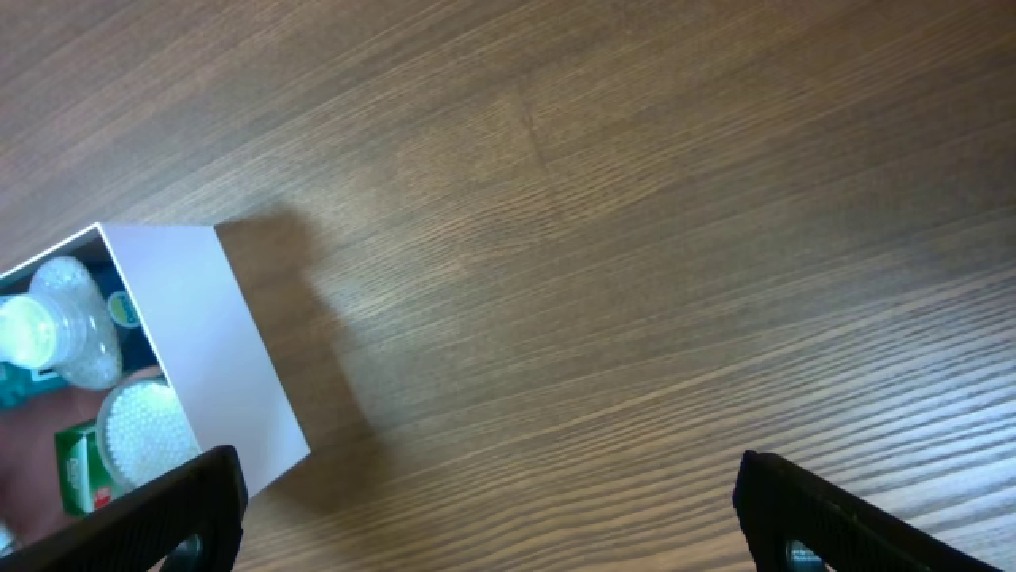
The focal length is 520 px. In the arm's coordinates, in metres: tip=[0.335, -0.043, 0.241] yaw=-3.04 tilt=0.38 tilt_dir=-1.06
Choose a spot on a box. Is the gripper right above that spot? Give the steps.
Box: at (170, 261)
Going straight down, the gripper lands at: (564, 305)
Gap right in the picture ≈ -0.258 m
Gap up in the picture ≈ 0.028 m
Picture right, in the arm's axes = (cos(yaw), sin(yaw)) = (cos(-3.04), sin(-3.04)) = (-0.995, -0.101)
Picture up, in the arm's axes = (-sin(yaw), cos(yaw)) = (0.101, -0.995)
Move = gap right × picture right + gap up × picture up = -0.258 × (-0.995, -0.101) + 0.028 × (0.101, -0.995) = (0.260, -0.002) m
Goal = tip + move = (0.335, -0.043) + (0.260, -0.002) = (0.595, -0.045) m
Length of the move = √(0.260² + (-0.002)²) = 0.260 m
Lined up (within 0.02 m)? 0.260 ≥ 0.02, so no
